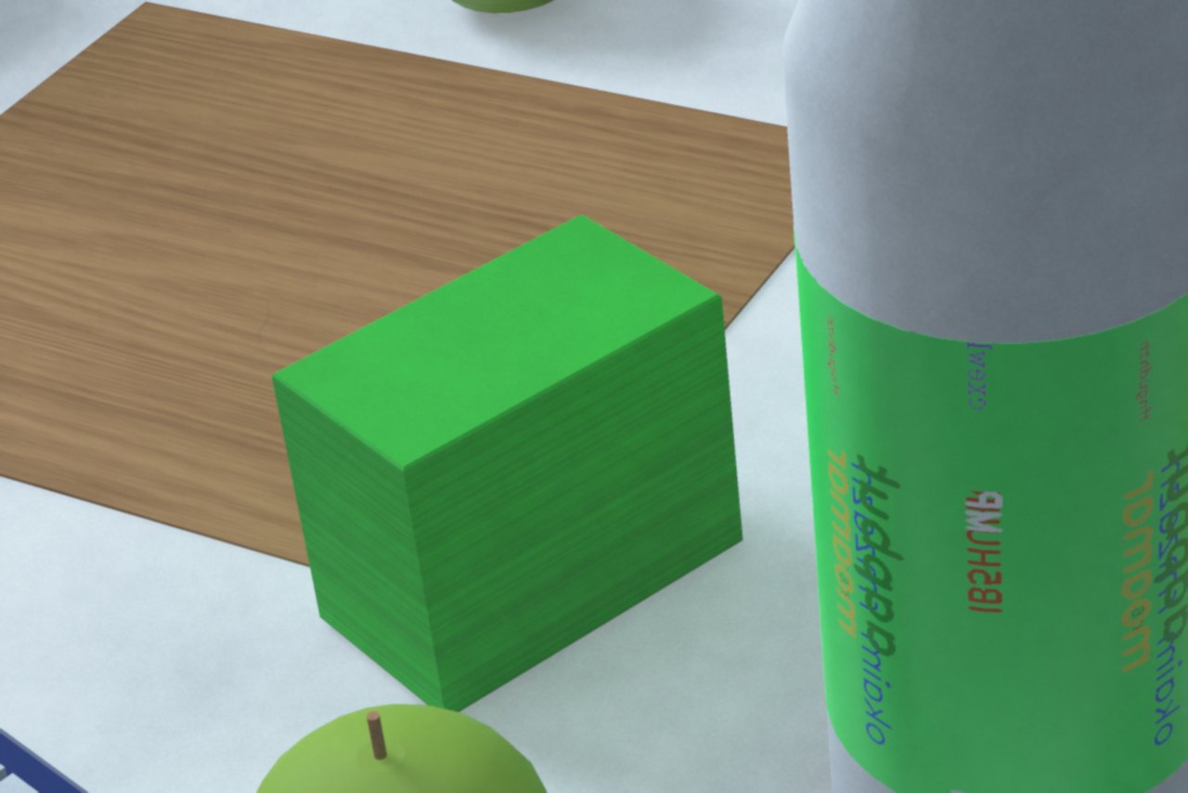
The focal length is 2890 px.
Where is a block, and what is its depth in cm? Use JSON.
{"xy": [513, 460], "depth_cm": 61.7}
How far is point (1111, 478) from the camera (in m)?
0.50
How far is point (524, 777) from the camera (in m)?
0.55
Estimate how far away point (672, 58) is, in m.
0.87
